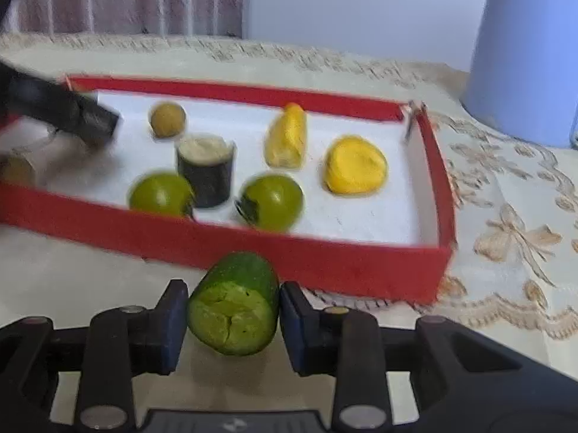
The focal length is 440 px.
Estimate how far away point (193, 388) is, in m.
0.156
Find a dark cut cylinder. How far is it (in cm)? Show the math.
Position in the image: (205, 158)
Edge pixels: (205, 133), (205, 208)
Span in pixels = 208 − 133 = 75 px
Physical span ≈ 4.6 cm
Distance = focal length × physical span / span in pixels = 440 × 4.6 / 75 = 27.0 cm
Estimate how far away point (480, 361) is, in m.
0.069
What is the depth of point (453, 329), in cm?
7.9
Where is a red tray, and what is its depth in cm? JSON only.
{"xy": [380, 271], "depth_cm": 18.5}
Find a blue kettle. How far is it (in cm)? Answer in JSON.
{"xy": [535, 80], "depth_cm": 35.4}
